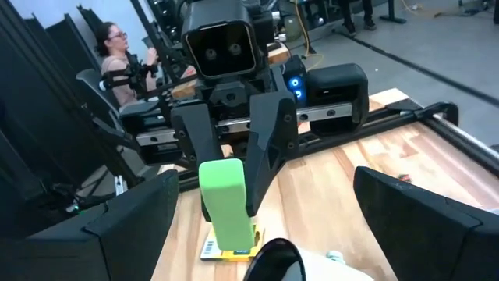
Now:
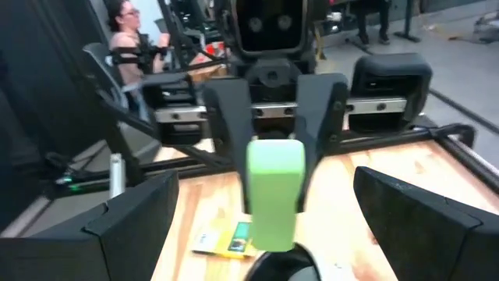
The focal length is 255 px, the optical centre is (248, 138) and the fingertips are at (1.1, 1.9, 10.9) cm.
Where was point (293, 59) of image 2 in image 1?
[249, 79]
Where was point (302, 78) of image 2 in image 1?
[252, 98]
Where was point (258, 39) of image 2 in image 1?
[216, 65]
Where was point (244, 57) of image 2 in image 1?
[207, 81]
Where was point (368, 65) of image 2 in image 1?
[311, 79]
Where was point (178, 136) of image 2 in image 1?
[162, 155]
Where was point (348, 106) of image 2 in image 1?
[302, 115]
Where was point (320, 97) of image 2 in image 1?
[270, 113]
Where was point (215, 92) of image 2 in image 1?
[181, 117]
